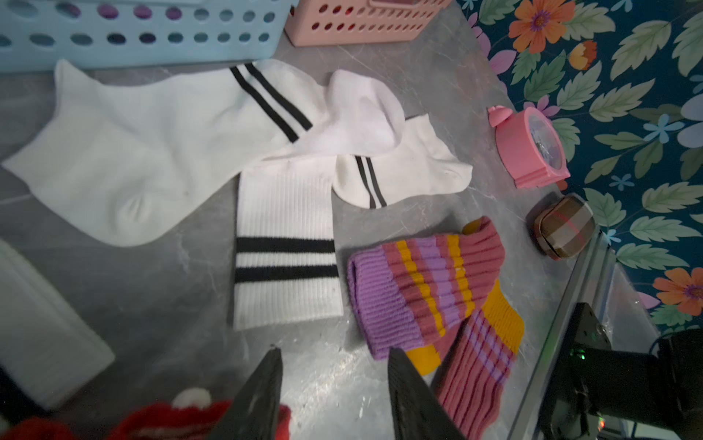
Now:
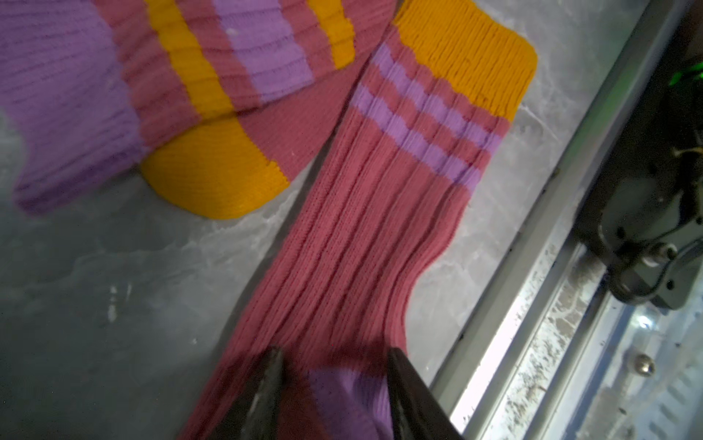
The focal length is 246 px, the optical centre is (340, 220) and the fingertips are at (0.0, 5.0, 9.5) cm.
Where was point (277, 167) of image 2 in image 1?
[438, 354]
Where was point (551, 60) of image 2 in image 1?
[527, 326]
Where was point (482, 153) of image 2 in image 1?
[507, 369]
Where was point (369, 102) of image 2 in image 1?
[470, 333]
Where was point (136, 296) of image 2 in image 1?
[371, 405]
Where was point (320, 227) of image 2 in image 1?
[450, 393]
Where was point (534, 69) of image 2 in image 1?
[523, 331]
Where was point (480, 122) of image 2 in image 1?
[505, 352]
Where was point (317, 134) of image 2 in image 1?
[452, 343]
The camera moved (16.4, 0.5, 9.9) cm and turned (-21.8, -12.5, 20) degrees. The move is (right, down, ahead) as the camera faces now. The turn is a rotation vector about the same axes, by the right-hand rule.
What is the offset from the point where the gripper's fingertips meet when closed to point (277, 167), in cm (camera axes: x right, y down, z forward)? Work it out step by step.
In image 1: (438, 354)
Lens distortion: small
Without the rotation = (438, 354) rotated by (21.8, 12.5, -20) degrees = (519, 210)
Parallax in x = 519 - 277 = 242 px
Pixels from centre = 519 - 340 = 179 px
Depth = (focal length × move right - pixels from centre × move ahead) / parallax = (246 × 16.4 - 179 × 9.9) / 242 = (4034.4 - 1772.1) / 242 = 2262.3 / 242 = 9.3 cm
Right of the camera = (x - centre x) × depth / focal length = (277 - 340) × 9.3 / 246 = -2.4 cm
Down from the camera = (y - centre y) × depth / focal length = (167 - 220) × 9.3 / 246 = -2.0 cm
Offset = (right, down, depth) - fingertips = (-2.4, -2.0, 9.3) - (0.0, 5.0, 9.5) = (-2.4, -7.0, -0.2) cm
Would the fingertips close on that exact spot? no
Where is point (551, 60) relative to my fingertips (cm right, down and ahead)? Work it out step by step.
In image 1: (527, 326)
Lens distortion: small, but non-square pixels can throw off triangulation
Depth ≈ 13.4 cm
Right of the camera ≈ 11.6 cm
Down from the camera ≈ -8.2 cm
Offset = (right, down, depth) - fingertips = (11.6, -8.2, 13.4) - (0.0, 5.0, 9.5) = (11.6, -13.2, 3.9) cm
Would the fingertips close on that exact spot? no
